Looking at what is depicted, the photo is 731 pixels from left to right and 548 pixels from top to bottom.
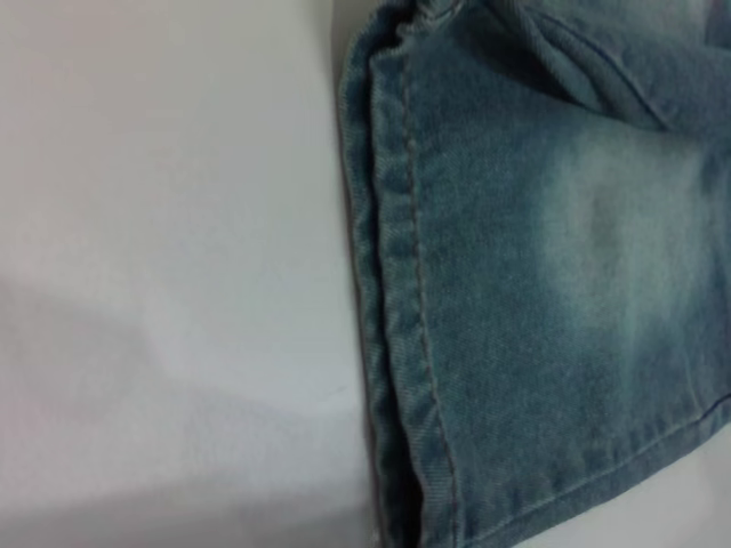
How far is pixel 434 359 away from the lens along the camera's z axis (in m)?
0.203

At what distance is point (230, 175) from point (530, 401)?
137 millimetres

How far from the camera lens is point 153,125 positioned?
5.75 inches

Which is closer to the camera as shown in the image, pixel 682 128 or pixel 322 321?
pixel 322 321

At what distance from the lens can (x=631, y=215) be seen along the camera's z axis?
29.5cm

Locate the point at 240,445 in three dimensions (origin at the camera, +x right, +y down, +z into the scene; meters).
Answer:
(-0.027, 0.039, 0.161)

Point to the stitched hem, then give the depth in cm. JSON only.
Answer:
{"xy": [399, 284], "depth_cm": 19.3}

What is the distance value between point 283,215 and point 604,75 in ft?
0.446

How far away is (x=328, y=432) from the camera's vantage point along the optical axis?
0.180 metres

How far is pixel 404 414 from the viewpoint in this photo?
7.66 inches

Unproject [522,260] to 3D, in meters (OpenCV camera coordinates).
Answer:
(0.056, -0.006, 0.238)

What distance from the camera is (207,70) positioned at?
0.155m

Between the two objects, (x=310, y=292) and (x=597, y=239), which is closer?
(x=310, y=292)

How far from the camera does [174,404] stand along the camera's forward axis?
14.9 cm

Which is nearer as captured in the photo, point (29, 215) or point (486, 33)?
point (29, 215)

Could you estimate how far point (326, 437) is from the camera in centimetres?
17.9

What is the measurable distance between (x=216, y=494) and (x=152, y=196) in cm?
6.7

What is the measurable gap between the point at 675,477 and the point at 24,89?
1.072 ft
